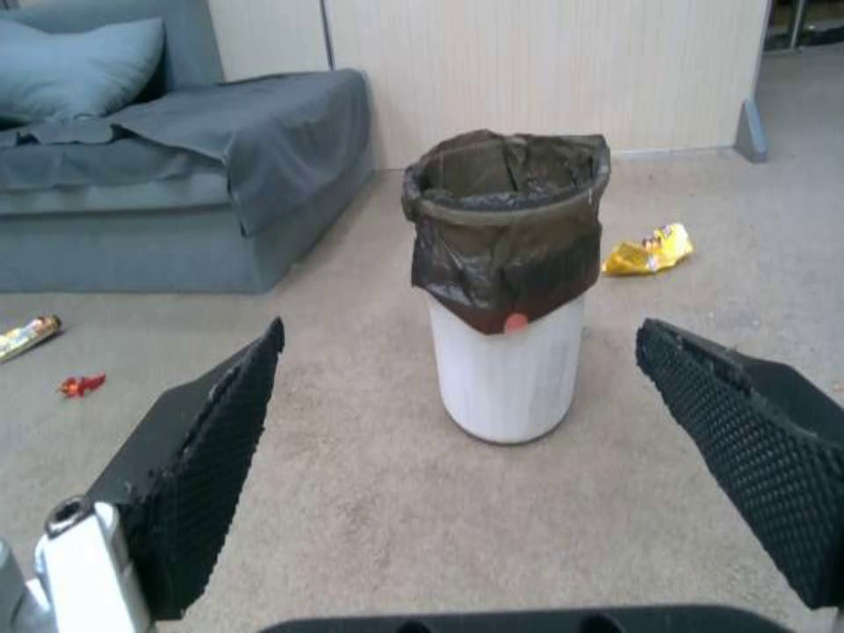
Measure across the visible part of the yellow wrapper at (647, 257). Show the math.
True size ≈ 6.3 cm
Opposite edges: (641, 241), (653, 272)
Size in the image = √((653 - 641)² + (272 - 241)²) = 33 px
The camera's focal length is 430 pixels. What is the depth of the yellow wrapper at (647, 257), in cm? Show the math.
Distance = focal length × true size / size in the image = 430 × 6.3 / 33 = 82.1 cm
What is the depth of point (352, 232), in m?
1.235
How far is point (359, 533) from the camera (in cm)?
48.4
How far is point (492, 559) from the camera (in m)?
0.442
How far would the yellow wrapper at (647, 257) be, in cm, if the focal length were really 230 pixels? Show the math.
Distance = focal length × true size / size in the image = 230 × 6.3 / 33 = 43.9 cm
